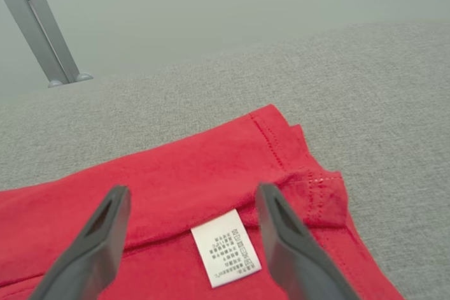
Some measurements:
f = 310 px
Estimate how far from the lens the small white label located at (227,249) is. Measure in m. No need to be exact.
Measured from the camera, the small white label located at (227,249) is 0.16 m away.

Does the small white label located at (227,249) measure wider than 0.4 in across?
yes

